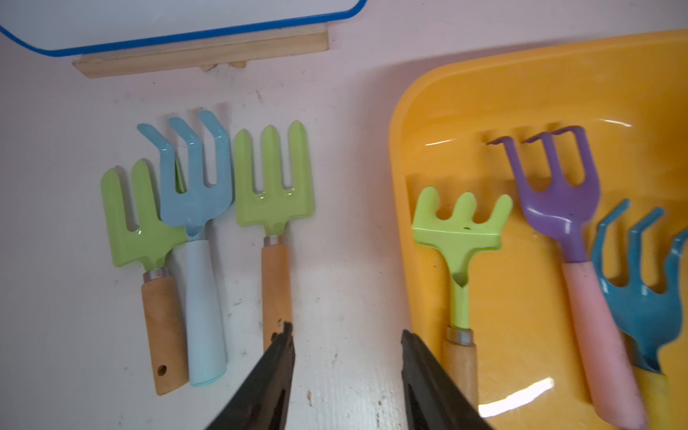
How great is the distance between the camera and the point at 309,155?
0.740 feet

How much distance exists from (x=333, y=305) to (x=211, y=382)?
0.107 meters

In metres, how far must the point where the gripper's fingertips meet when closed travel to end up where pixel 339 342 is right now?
0.113

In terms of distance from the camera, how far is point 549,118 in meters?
0.216

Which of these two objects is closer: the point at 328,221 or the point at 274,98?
the point at 328,221

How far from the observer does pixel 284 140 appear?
23.0cm

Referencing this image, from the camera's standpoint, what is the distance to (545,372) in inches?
7.39

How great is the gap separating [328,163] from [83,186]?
23.9 centimetres

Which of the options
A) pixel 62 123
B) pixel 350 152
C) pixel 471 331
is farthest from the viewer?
pixel 62 123

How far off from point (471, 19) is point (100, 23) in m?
0.332

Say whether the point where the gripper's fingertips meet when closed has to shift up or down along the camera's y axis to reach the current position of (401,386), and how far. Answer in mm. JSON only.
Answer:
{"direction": "down", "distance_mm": 79}

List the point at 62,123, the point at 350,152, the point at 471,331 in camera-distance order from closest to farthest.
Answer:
the point at 471,331 < the point at 350,152 < the point at 62,123

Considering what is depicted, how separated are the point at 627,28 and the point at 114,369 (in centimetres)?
55.8

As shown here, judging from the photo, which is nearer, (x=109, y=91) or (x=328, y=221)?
(x=328, y=221)

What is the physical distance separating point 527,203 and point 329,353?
0.196m

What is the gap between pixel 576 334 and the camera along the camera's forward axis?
0.185 metres

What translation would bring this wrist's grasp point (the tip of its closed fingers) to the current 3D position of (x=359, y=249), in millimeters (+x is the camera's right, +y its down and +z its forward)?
(13, -19, 114)

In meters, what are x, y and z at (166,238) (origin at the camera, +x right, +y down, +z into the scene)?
(-0.158, 0.023, 0.214)

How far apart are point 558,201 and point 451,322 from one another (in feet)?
0.407

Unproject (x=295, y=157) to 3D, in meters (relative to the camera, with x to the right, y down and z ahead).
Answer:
(-0.045, -0.046, 0.222)

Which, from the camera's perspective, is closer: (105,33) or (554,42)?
(105,33)

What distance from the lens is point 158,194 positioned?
0.226 m

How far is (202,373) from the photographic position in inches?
7.02

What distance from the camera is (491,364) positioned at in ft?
0.623

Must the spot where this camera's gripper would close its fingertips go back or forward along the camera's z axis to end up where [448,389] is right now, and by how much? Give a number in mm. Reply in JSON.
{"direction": "back", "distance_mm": 30}

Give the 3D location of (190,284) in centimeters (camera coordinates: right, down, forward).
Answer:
(-12.5, 5.6, 19.5)

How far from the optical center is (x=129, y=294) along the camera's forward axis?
0.212m
